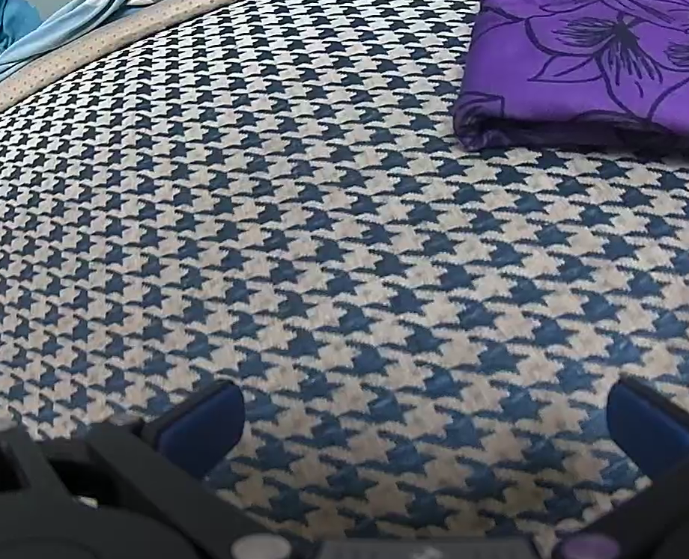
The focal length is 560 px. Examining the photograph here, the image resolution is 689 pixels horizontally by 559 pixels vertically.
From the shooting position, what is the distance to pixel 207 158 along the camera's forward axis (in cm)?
34.7

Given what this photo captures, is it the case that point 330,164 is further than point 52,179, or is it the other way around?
point 52,179

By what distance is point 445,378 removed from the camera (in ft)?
0.73

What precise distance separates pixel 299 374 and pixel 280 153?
0.495 feet

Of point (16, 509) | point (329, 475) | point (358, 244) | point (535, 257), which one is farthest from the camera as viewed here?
point (358, 244)

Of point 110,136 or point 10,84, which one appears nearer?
point 110,136

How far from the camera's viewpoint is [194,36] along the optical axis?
0.45 m

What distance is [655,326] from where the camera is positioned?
8.28 inches

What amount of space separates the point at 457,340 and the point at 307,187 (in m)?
0.13

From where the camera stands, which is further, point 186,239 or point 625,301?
point 186,239

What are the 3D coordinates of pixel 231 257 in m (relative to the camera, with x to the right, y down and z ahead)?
(-0.060, -0.011, 0.292)

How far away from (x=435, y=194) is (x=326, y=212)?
0.06 meters

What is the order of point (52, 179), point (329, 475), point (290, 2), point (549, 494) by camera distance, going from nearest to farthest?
point (549, 494) → point (329, 475) → point (52, 179) → point (290, 2)

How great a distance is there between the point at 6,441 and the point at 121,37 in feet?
1.59

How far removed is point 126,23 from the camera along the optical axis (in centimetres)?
46.9

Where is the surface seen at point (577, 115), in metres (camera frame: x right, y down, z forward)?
(0.111, -0.079, 0.244)

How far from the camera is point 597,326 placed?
8.55 inches

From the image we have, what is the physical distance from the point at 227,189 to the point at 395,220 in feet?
0.36

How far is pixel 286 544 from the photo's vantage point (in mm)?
64

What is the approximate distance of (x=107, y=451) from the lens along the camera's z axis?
86 mm

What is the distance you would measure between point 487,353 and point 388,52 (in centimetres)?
23.9

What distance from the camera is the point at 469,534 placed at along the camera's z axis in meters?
0.19

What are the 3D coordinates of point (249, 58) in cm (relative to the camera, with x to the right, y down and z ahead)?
(-7.7, -16.6, 39.9)
